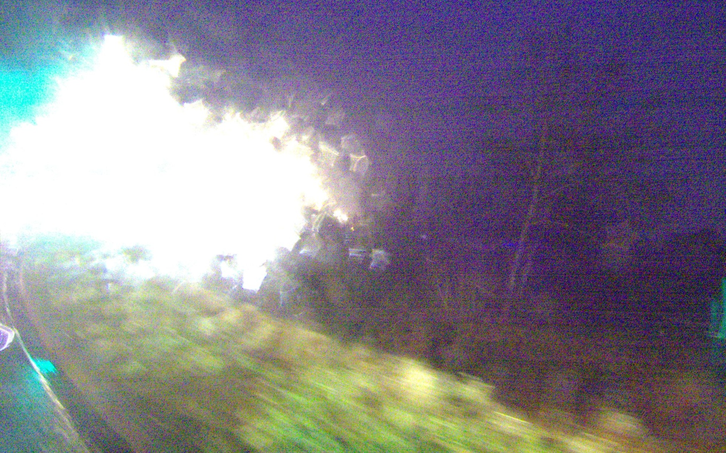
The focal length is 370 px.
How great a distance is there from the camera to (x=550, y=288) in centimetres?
2503

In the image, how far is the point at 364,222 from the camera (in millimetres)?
40147

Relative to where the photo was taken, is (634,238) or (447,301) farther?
(634,238)

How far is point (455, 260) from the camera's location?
22677 millimetres

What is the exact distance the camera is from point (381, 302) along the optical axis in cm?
2889

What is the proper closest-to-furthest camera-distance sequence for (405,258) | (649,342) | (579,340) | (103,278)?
1. (103,278)
2. (579,340)
3. (649,342)
4. (405,258)

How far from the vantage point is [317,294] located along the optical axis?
76.0 feet

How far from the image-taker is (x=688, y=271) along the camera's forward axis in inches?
2773

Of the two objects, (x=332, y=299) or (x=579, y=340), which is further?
(x=332, y=299)

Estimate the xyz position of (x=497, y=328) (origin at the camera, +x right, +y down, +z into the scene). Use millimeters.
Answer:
(7550, 5007, 21211)

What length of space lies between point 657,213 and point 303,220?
879 inches

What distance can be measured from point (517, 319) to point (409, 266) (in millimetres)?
10612

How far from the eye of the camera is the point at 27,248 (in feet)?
30.4

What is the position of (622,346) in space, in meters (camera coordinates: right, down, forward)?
(13.81, 5.68, 19.95)

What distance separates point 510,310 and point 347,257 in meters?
12.5

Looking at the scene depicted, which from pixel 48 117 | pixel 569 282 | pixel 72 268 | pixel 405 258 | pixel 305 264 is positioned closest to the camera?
pixel 72 268

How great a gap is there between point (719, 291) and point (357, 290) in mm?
71193

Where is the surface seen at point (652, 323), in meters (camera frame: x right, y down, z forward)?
(24.40, 7.06, 31.59)

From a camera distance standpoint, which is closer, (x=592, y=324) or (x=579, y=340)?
(x=579, y=340)

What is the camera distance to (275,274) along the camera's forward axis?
62.2 feet

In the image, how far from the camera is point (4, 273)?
6.87m

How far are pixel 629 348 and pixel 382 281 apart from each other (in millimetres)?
16572

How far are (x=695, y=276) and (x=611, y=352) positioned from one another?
6810 centimetres
